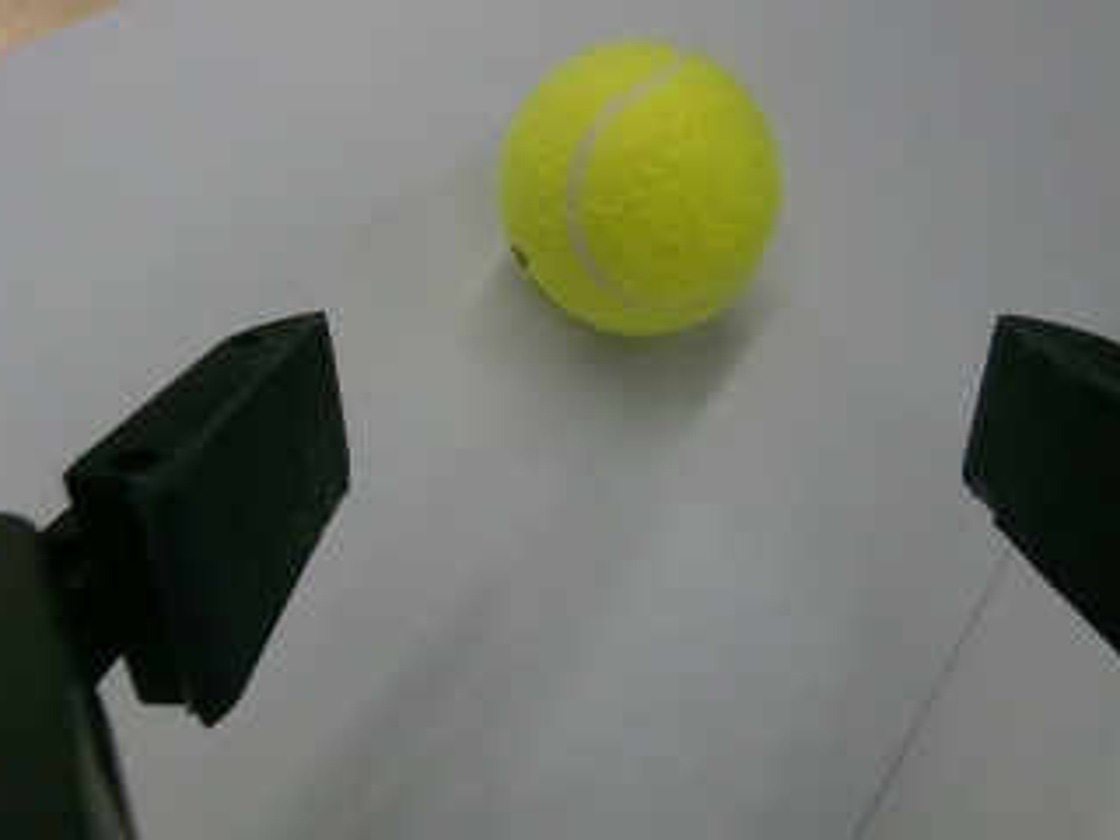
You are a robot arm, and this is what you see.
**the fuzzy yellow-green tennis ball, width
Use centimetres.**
That'd be about 6.1 cm.

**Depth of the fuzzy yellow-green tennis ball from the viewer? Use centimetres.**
15.1 cm or so.

